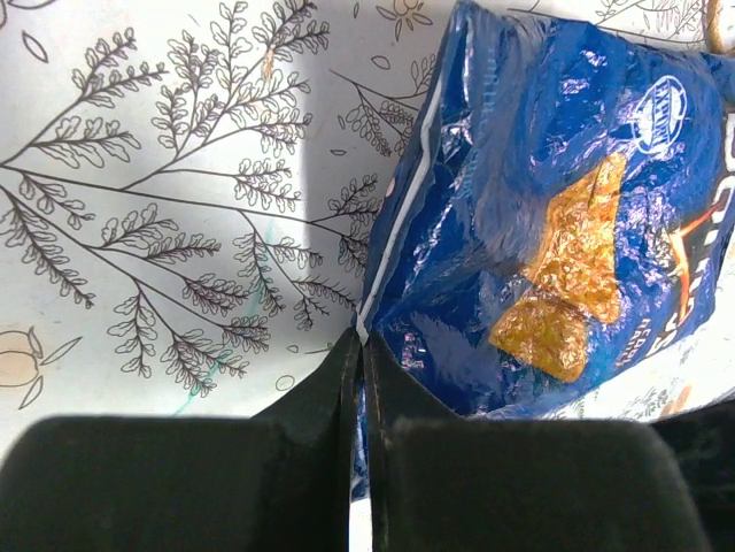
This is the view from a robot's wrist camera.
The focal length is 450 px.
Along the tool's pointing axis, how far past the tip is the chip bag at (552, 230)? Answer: I'd say 50mm.
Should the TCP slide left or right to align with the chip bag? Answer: The answer is right.
